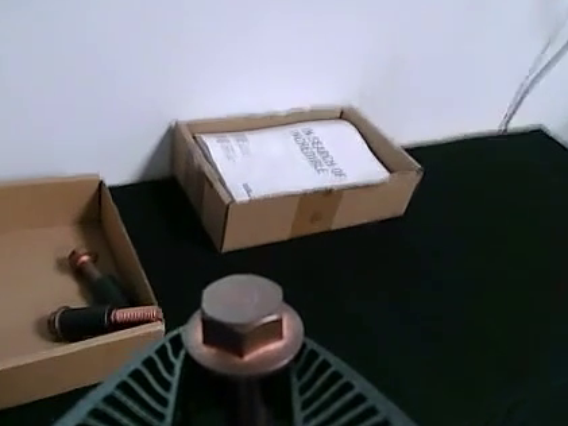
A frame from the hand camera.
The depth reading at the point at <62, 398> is 34.6 cm.
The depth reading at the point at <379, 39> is 54.7 cm.
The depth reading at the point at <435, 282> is 48.5 cm.
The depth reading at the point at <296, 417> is 9.7 cm.
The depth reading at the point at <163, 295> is 41.9 cm.
